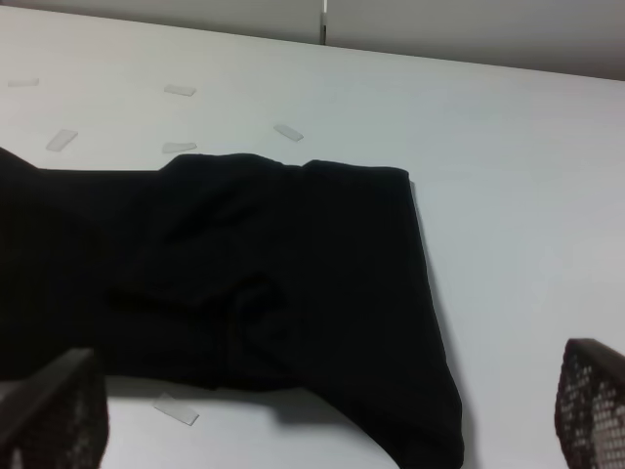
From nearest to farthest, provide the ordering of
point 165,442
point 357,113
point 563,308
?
1. point 165,442
2. point 563,308
3. point 357,113

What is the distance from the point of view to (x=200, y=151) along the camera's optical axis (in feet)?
1.861

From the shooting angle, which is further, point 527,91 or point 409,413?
point 527,91

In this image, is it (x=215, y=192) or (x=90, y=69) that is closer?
(x=215, y=192)

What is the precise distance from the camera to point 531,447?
1.185 ft

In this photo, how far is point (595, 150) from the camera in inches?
22.95

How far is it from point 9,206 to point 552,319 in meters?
0.423

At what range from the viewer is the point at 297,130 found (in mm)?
593

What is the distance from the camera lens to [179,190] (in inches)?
19.84

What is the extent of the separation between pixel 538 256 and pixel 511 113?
203 mm

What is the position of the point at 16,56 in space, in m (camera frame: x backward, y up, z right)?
(-0.671, 0.200, -0.334)

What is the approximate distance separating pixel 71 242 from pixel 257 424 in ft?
0.675

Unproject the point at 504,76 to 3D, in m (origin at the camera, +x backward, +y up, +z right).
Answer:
(-0.669, 0.177, 0.212)

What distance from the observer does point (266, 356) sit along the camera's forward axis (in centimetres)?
38.8

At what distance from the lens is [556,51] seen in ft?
2.233

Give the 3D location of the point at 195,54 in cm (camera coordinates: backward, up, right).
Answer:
(-68.5, 20.7, -13.6)

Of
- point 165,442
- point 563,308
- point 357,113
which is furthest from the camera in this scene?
point 357,113

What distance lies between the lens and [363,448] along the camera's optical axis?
13.92 inches

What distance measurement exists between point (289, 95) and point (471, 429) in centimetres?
39.7

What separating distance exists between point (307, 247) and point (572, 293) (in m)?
0.203

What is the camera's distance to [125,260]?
0.444 metres

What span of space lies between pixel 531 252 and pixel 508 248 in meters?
0.018
